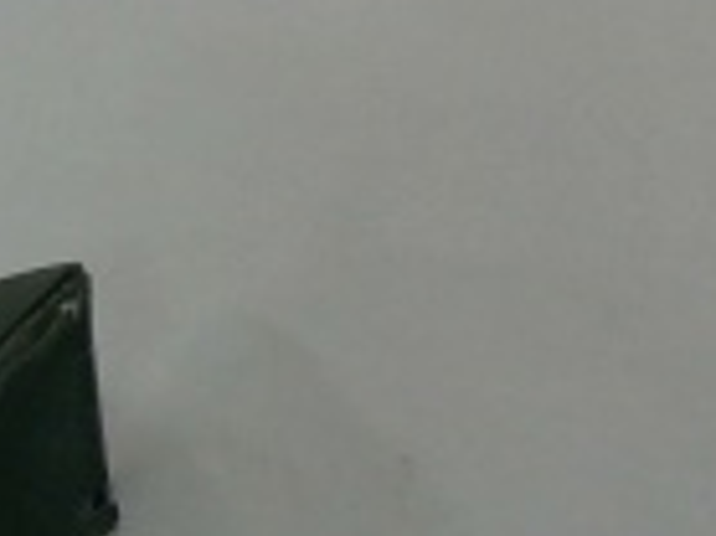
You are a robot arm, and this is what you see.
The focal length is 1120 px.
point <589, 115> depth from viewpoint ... 120 millimetres
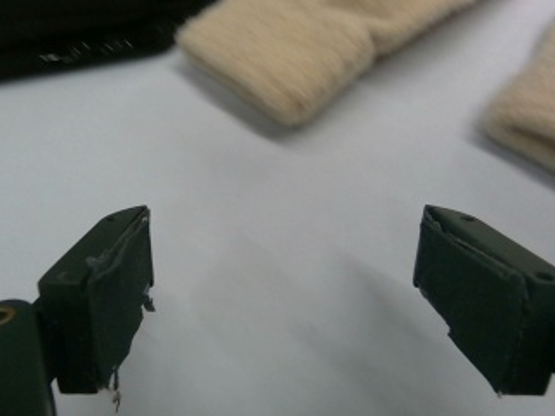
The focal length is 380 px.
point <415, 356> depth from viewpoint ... 111 millimetres
